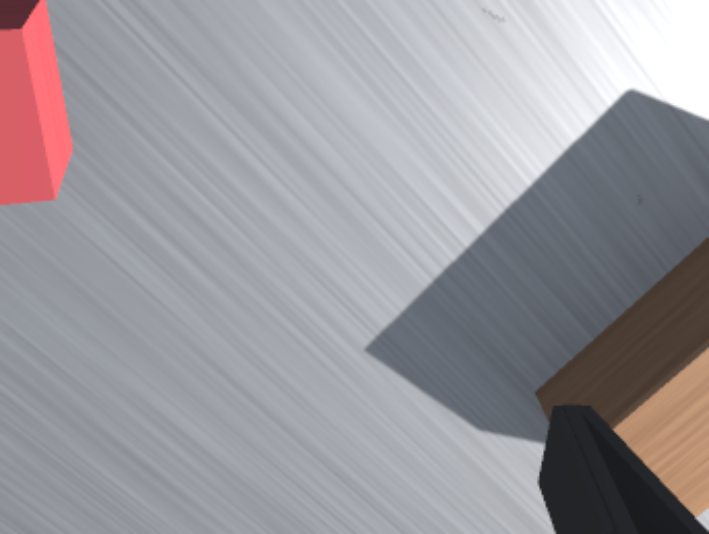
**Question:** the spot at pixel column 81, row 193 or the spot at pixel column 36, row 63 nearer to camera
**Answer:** the spot at pixel column 36, row 63

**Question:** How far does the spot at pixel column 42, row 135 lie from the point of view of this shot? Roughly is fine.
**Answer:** approximately 6 in

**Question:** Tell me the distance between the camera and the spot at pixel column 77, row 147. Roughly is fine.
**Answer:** approximately 7 in

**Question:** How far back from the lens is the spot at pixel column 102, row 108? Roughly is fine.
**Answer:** approximately 7 in

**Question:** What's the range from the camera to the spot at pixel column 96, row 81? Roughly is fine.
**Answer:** approximately 7 in

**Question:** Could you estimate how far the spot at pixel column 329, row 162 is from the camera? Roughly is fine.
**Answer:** approximately 7 in

